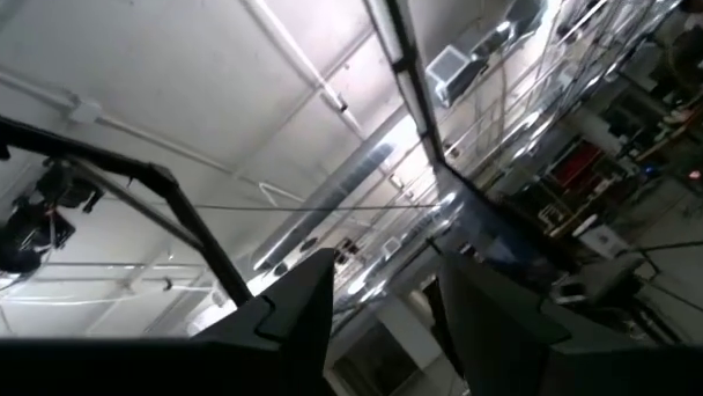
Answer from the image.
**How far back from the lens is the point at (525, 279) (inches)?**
About 43.7 in.

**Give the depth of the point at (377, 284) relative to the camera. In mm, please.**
It's roughly 4258 mm from the lens.

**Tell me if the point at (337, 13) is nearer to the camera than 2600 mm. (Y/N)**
Y

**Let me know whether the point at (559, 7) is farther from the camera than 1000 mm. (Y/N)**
Y

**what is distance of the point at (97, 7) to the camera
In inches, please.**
Its depth is about 44.9 in.

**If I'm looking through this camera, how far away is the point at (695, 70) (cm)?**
The depth is 356.9 cm.

